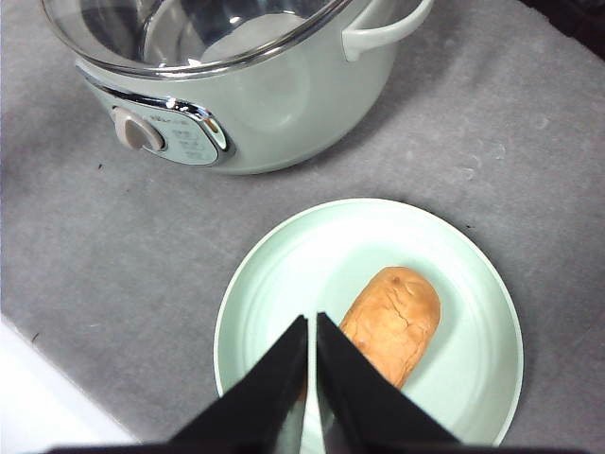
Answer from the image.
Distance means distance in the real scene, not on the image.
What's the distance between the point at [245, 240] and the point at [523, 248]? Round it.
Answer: Approximately 21 cm.
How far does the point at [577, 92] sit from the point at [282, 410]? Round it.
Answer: About 38 cm.
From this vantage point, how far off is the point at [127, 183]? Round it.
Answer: Somewhere near 39 cm.
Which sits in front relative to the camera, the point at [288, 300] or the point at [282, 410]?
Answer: The point at [282, 410] sits closer.
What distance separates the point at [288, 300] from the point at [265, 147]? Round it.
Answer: ~11 cm
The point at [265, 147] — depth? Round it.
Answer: Looks like 31 cm.
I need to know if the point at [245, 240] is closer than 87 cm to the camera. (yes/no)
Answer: yes
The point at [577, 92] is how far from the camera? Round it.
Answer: Around 35 cm.
